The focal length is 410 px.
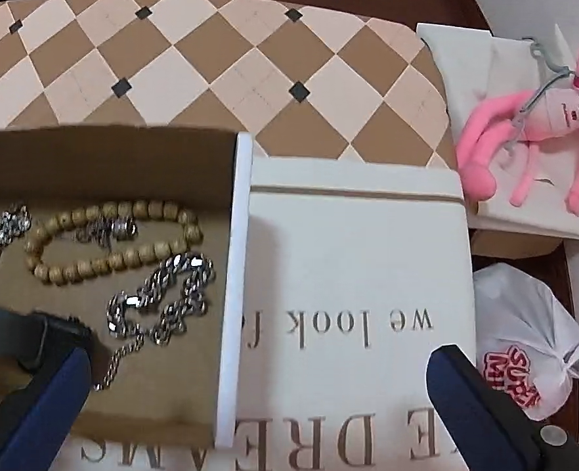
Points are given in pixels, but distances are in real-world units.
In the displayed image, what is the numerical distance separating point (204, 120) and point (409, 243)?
14.4cm

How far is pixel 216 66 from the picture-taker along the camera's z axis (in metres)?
0.258

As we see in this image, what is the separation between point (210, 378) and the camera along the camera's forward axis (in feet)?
0.609

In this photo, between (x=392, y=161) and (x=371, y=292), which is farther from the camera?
(x=392, y=161)

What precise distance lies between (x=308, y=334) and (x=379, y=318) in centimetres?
4.0

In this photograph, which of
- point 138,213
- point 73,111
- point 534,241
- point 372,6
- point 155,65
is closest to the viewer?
point 138,213

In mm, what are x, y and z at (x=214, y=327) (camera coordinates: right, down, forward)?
(-37, 46, 194)

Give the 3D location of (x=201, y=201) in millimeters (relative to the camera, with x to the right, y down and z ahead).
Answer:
(-46, -18, 208)

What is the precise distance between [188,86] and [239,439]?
0.703ft

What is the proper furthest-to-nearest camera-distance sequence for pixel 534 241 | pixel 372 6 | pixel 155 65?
pixel 372 6, pixel 534 241, pixel 155 65

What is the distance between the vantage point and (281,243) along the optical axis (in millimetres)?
218

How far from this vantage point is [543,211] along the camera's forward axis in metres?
0.562

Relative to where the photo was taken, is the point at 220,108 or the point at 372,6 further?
the point at 372,6

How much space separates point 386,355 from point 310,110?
0.516 ft

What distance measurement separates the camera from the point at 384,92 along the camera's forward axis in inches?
10.66

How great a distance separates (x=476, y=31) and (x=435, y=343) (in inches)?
28.20

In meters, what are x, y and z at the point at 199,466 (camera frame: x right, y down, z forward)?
(-0.041, 0.111, 0.169)

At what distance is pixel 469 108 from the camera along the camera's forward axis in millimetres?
611

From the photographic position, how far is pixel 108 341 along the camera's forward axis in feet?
0.600

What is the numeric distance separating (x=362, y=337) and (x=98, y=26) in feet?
0.959

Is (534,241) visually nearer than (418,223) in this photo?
No

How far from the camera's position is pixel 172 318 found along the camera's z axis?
19.1 cm

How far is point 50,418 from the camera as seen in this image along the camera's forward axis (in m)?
0.075
